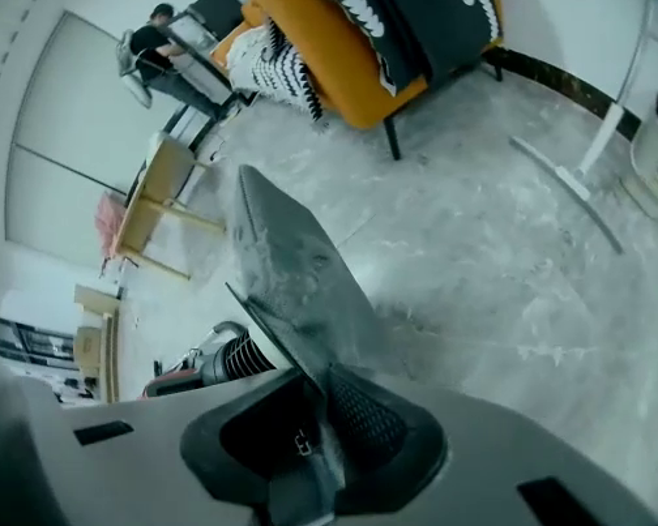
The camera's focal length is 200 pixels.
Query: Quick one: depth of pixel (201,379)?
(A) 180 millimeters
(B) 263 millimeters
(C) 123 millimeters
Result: (C) 123 millimeters
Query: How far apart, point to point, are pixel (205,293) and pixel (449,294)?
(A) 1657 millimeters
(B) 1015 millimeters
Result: (B) 1015 millimeters
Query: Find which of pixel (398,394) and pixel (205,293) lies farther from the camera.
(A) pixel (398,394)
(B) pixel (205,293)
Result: (B) pixel (205,293)
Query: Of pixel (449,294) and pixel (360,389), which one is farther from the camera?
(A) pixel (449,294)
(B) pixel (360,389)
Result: (A) pixel (449,294)
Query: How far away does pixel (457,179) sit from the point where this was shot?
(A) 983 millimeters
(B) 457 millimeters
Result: (B) 457 millimeters
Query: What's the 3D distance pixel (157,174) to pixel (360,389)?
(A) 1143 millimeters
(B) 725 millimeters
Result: (A) 1143 millimeters
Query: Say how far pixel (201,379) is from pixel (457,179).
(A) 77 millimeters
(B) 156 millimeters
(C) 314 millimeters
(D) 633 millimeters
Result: (D) 633 millimeters
